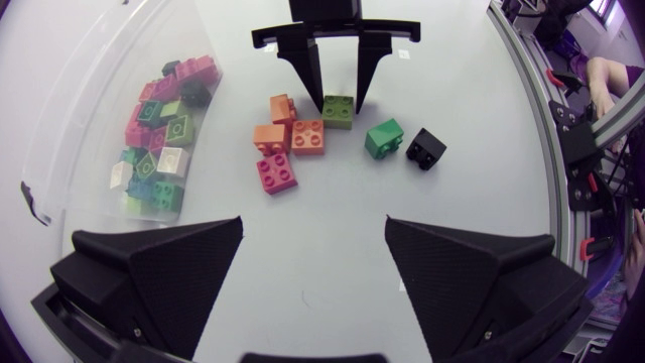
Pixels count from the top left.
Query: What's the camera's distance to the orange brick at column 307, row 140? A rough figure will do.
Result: Roughly 23 centimeters.
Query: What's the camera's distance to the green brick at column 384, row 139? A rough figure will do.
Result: Roughly 20 centimeters.
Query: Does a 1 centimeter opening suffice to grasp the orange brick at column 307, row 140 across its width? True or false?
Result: false
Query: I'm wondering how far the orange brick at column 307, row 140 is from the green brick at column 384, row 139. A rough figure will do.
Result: Roughly 7 centimeters in a straight line.
